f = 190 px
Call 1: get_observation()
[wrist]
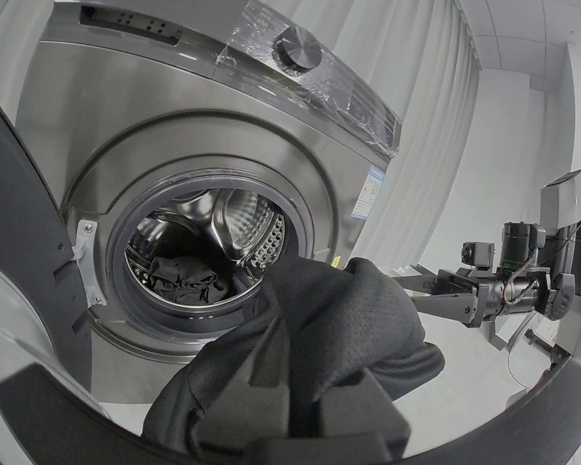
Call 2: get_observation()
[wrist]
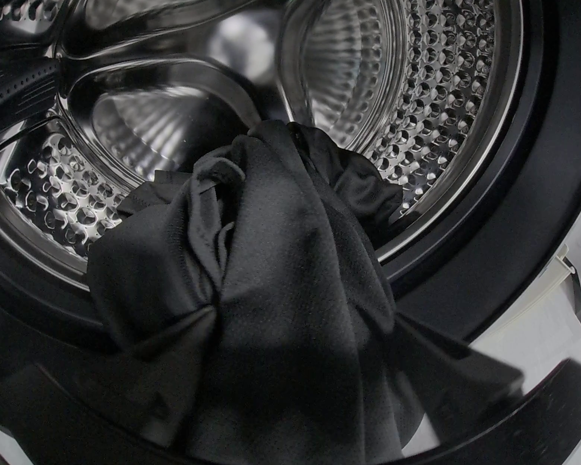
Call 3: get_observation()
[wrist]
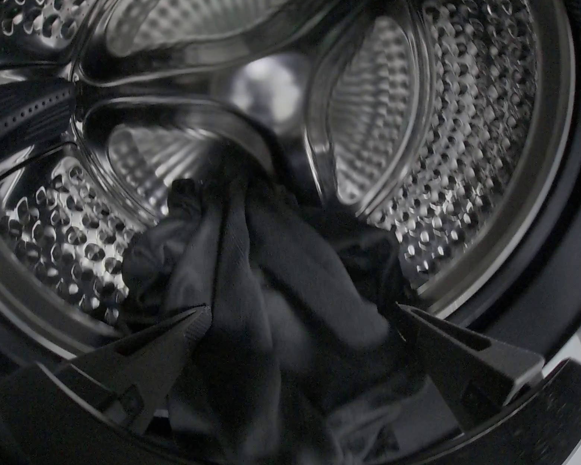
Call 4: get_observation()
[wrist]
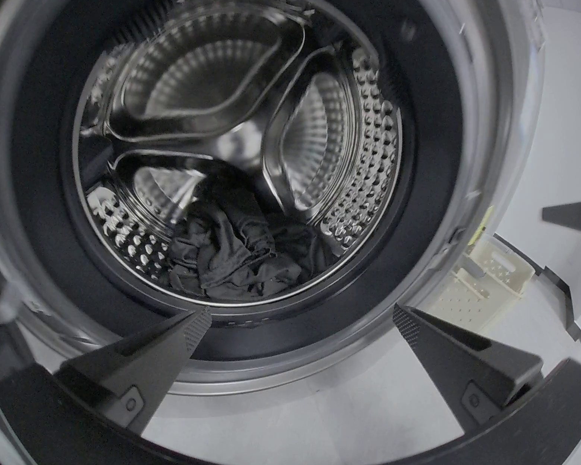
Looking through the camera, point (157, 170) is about 30.0cm away.
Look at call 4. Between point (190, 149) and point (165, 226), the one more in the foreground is point (190, 149).
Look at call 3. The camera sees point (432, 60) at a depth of 15.6cm.
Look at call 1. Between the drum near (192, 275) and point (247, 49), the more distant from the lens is the drum near (192, 275).
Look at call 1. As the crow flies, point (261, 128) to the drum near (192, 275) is 38.0cm.
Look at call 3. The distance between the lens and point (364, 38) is 15.2cm.
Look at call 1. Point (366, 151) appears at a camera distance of 31.9cm.
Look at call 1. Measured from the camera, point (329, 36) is 51.9cm away.
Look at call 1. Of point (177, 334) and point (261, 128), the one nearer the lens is point (261, 128).
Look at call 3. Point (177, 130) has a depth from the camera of 18.2cm.
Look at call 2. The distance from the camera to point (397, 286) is 12.0cm.
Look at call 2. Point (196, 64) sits 15.3cm from the camera.
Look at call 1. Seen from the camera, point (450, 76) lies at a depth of 97.4cm.
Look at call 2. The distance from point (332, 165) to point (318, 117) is 16.2cm.
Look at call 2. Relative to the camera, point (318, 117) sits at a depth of 25.3cm.
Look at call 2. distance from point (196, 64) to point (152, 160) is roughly 15.1cm
